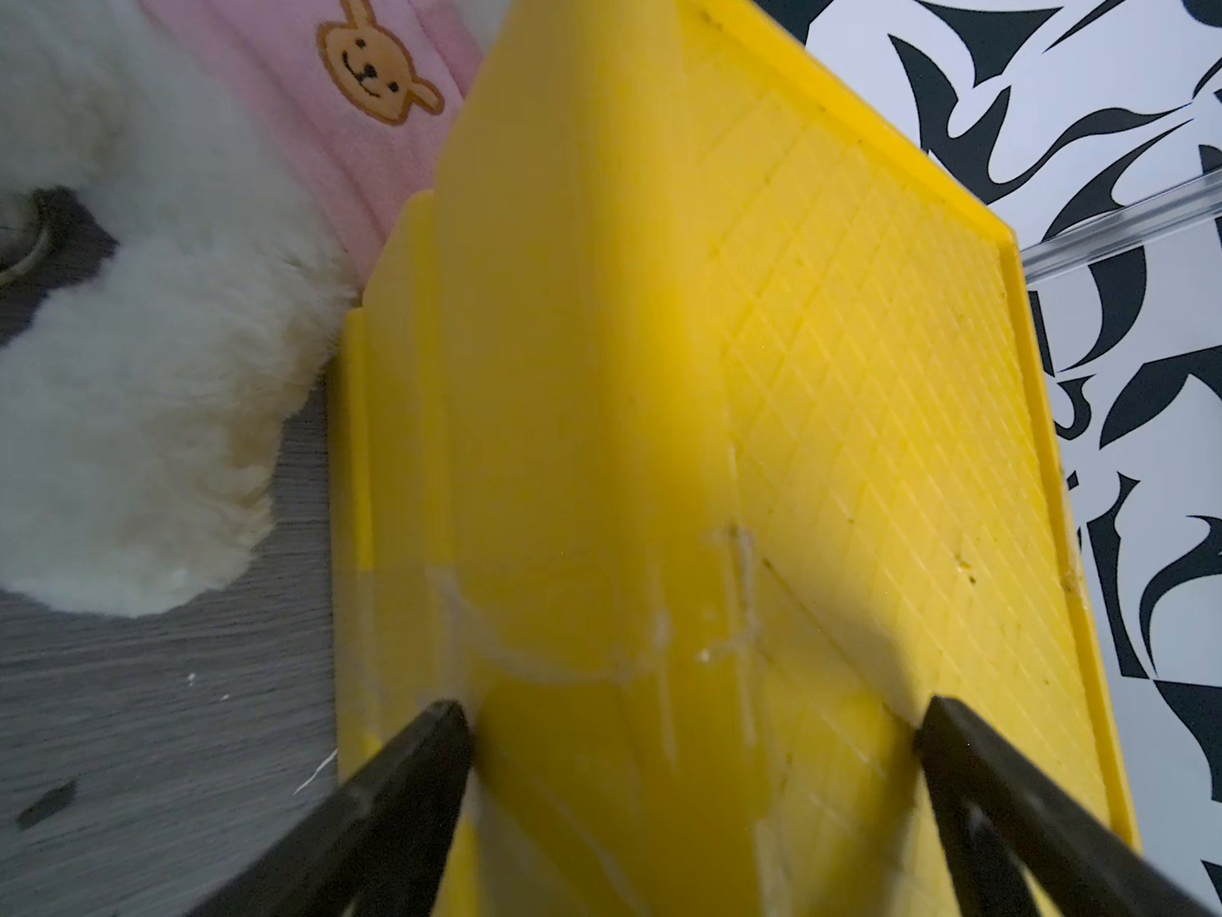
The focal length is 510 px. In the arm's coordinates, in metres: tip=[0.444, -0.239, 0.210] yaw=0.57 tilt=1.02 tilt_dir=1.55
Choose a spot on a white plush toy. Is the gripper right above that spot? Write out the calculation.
White plush toy: at (108, 444)
Spot straight below the gripper: (685, 730)
Offset right in the picture ≈ -0.098 m
Offset up in the picture ≈ 0.059 m
Picture right, in the arm's axes = (cos(yaw), sin(yaw)) = (cos(0.57), sin(0.57)) = (0.842, 0.540)
Picture up, in the arm's axes = (-sin(yaw), cos(yaw)) = (-0.540, 0.842)
Move = offset right * picture right + offset up * picture up = -0.098 * (0.842, 0.540) + 0.059 * (-0.540, 0.842) = (-0.114, -0.003) m
Target = tip + move = (0.444, -0.239) + (-0.114, -0.003) = (0.330, -0.242) m
Length of the move = sqrt((-0.114)^2 + (-0.003)^2) = 0.114 m
Lined up (within 0.02 m)? 0.114 >= 0.02, so no
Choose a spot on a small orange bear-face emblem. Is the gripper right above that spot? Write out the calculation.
Small orange bear-face emblem: at (368, 62)
Spot straight below the gripper: (685, 730)
Offset right in the picture ≈ -0.066 m
Offset up in the picture ≈ 0.190 m
Picture right, in the arm's axes = (cos(yaw), sin(yaw)) = (cos(0.57), sin(0.57)) = (0.842, 0.540)
Picture up, in the arm's axes = (-sin(yaw), cos(yaw)) = (-0.540, 0.842)
Move = offset right * picture right + offset up * picture up = -0.066 * (0.842, 0.540) + 0.190 * (-0.540, 0.842) = (-0.158, 0.124) m
Target = tip + move = (0.444, -0.239) + (-0.158, 0.124) = (0.286, -0.115) m
Length of the move = sqrt((-0.158)^2 + 0.124^2) = 0.201 m
Lined up (within 0.02 m)? 0.201 >= 0.02, so no
